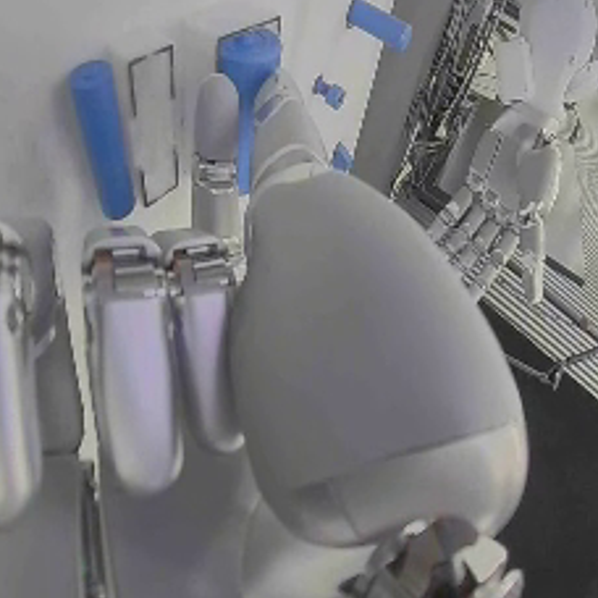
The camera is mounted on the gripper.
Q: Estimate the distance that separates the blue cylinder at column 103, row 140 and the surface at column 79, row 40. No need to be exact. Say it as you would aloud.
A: Twenty-nine millimetres.
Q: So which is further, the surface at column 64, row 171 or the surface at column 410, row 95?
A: The surface at column 410, row 95.
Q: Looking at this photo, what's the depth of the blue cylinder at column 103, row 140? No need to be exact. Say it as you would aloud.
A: One hundred four millimetres.
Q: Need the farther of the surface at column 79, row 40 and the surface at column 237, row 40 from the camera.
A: The surface at column 237, row 40.
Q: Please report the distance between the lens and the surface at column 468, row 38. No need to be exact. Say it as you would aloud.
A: Five hundred eighty-five millimetres.
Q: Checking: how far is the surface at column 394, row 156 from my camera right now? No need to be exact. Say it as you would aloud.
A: Six hundred fifty-four millimetres.
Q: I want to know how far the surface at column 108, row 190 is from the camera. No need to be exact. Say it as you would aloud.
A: One hundred eighteen millimetres.
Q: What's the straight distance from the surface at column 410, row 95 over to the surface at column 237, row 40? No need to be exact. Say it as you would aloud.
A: Five hundred one millimetres.
